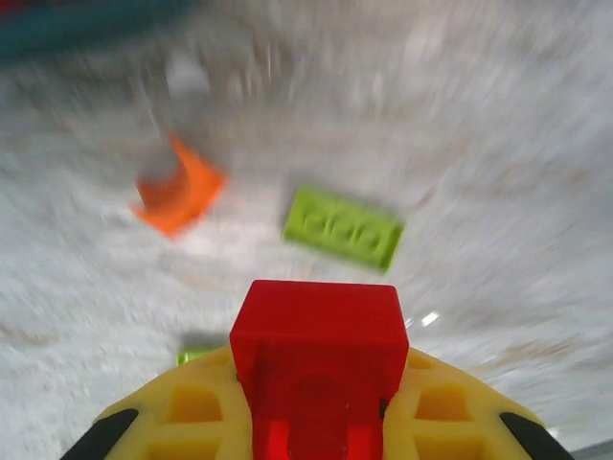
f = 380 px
Q: If the image is read out row by row starting from the top, is the green brick at (351,230) reached after the red lego at (320,380)?
A: no
Q: Compared with the green brick at (351,230), does the red lego at (320,380) need the focus ring turned more toward minimum focus?
A: yes
